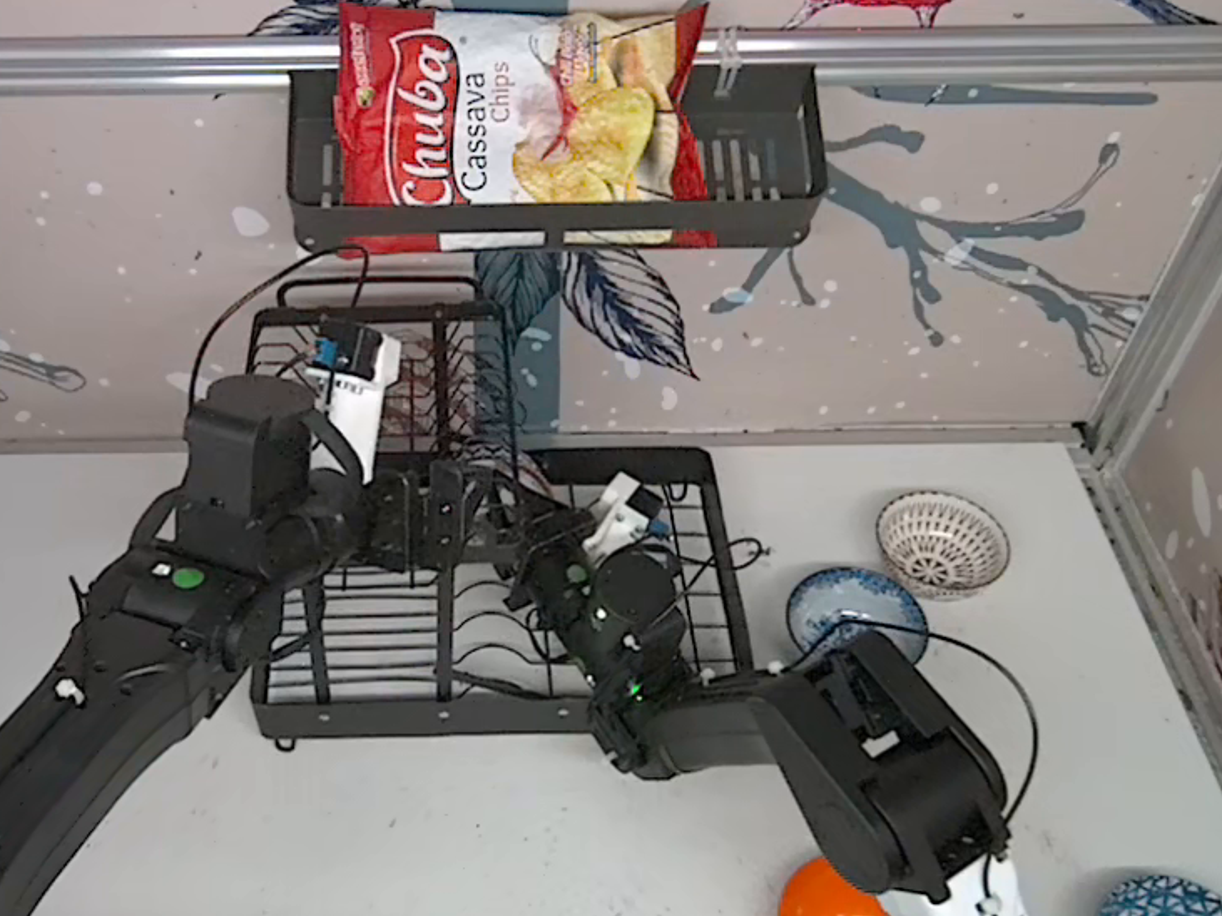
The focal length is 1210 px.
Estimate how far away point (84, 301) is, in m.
1.171
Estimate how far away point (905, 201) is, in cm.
110.7
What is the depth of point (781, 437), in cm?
129.2
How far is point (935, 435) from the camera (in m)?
1.293
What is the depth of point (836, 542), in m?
1.157
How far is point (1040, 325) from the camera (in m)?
1.200
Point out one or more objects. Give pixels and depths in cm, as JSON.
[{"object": "white brown lattice bowl", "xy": [945, 545], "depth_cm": 113.4}]
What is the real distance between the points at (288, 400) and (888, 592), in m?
0.635
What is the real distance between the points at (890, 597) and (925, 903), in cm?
45.1
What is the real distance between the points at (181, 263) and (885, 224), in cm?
65.6
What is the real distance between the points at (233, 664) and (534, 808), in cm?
42.6
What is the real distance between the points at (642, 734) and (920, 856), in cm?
25.8
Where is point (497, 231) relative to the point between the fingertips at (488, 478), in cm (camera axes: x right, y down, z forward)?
0.5, -18.4, -9.3
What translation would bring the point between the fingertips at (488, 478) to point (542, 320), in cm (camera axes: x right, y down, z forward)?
5.6, -16.6, 17.7
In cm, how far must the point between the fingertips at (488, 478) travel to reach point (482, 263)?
25.0
